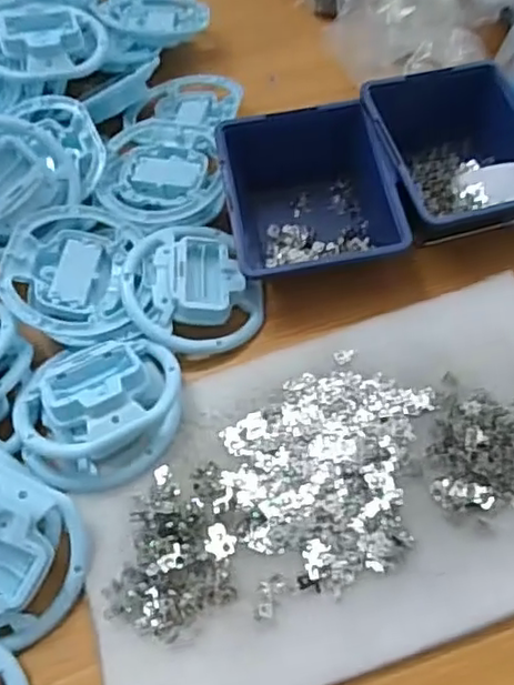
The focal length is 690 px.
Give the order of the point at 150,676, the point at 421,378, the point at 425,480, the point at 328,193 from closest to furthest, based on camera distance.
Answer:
1. the point at 150,676
2. the point at 425,480
3. the point at 421,378
4. the point at 328,193

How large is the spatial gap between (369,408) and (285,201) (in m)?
0.201

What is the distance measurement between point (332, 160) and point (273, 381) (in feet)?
0.661

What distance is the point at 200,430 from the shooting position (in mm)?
452

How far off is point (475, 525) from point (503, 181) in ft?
0.886

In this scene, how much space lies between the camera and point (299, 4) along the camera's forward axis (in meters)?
0.705

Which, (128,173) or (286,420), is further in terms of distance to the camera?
(128,173)

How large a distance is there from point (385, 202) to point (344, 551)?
24.8 centimetres

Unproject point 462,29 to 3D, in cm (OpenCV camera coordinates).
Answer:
(18.9, -28.8, 62.6)

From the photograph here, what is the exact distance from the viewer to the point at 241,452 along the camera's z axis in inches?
17.25

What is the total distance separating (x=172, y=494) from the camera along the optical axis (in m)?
0.427

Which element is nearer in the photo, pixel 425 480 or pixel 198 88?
pixel 425 480

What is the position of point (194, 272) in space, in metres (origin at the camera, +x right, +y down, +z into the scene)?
(-0.043, -0.050, 0.498)

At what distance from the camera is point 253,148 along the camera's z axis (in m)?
0.557

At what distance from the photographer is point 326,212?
548 mm

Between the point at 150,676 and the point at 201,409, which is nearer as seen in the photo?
the point at 150,676

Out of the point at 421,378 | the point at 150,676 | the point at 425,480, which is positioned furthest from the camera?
the point at 421,378

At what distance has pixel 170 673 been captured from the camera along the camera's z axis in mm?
371

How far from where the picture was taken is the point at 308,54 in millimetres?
652

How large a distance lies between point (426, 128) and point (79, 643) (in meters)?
0.448

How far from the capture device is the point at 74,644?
39.2cm

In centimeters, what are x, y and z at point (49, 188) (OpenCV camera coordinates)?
(-14.7, -11.0, 51.4)

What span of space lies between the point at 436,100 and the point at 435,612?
1.272 feet
